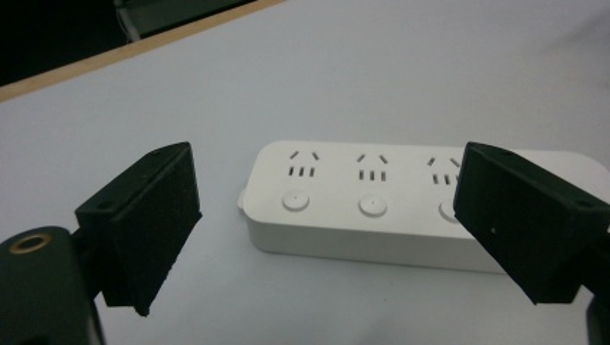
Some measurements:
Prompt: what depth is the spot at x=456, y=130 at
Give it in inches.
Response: Looks like 10.0 in.

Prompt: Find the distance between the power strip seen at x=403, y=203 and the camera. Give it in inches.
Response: The power strip seen at x=403, y=203 sits about 6.7 in away.

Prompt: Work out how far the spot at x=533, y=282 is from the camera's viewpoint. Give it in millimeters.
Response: Maybe 73 mm.

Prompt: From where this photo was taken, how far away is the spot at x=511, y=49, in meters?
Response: Looks like 0.340 m.

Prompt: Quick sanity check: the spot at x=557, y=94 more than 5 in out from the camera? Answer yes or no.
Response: yes

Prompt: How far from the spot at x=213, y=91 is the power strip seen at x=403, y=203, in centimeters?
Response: approx 23.8 cm

